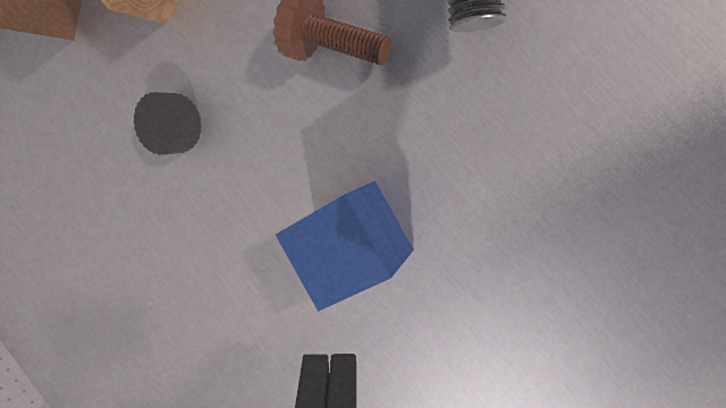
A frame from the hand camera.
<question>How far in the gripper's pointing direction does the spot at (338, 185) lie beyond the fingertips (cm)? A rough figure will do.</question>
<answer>The fingertips would come level with the spot at (338, 185) after a forward move of 9 cm.</answer>
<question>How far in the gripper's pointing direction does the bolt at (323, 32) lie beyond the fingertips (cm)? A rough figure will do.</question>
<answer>The fingertips would come level with the bolt at (323, 32) after a forward move of 9 cm.</answer>
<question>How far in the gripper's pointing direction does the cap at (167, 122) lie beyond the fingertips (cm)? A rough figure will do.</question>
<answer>The fingertips would come level with the cap at (167, 122) after a forward move of 11 cm.</answer>
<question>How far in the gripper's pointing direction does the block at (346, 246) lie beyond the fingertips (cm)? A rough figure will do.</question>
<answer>The fingertips would come level with the block at (346, 246) after a forward move of 4 cm.</answer>
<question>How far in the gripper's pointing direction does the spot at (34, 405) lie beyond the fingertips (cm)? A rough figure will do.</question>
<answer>The fingertips would come level with the spot at (34, 405) after a forward move of 18 cm.</answer>
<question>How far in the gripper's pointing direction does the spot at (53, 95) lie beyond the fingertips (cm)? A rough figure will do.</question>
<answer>The fingertips would come level with the spot at (53, 95) after a forward move of 16 cm.</answer>
